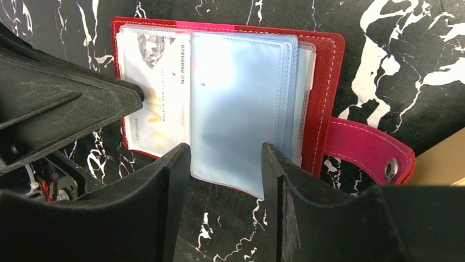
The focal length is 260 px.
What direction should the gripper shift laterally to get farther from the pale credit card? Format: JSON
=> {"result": "right"}
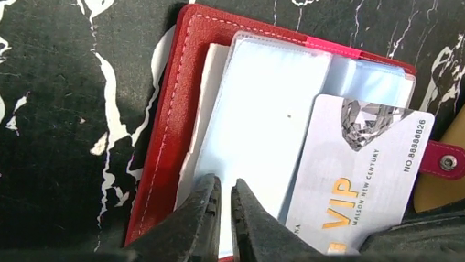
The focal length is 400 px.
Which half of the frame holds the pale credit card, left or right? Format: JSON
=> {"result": "right"}
